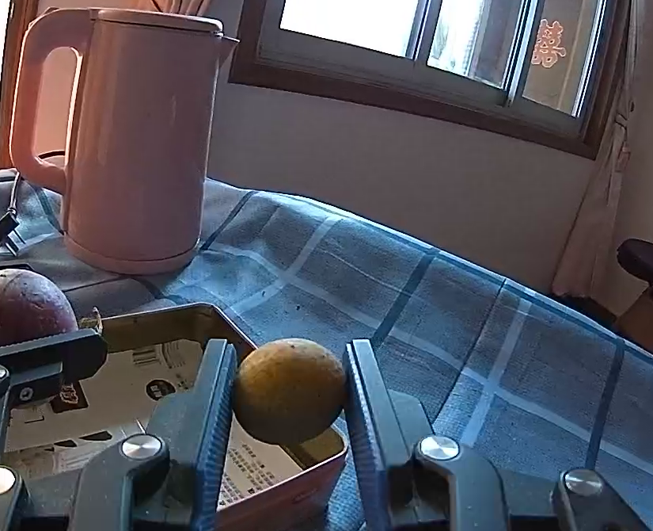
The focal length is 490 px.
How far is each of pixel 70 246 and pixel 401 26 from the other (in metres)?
1.304

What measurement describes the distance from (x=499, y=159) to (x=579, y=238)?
2.554 ft

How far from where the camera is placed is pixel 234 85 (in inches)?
44.07

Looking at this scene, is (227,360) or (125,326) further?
(125,326)

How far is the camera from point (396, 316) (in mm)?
416

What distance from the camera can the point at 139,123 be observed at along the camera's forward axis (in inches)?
14.47

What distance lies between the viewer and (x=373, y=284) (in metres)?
0.440

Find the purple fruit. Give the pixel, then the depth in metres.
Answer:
(14, 309), 0.137 metres

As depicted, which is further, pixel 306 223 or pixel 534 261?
pixel 534 261

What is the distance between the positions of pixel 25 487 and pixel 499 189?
192.0 centimetres

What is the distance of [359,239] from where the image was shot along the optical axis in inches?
18.57

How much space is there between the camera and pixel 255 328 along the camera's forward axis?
383 millimetres

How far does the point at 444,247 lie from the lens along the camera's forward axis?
5.867 feet

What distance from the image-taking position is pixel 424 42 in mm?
1391

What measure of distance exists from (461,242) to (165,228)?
1566 millimetres

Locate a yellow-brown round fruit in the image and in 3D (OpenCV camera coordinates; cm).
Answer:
[291,389], at (-0.7, 2.7, 10.4)

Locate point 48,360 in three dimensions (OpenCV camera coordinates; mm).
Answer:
(-85, 31, 132)

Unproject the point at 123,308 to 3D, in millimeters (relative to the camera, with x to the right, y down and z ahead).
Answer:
(-159, 36, 360)

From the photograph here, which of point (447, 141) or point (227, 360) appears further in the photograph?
point (447, 141)
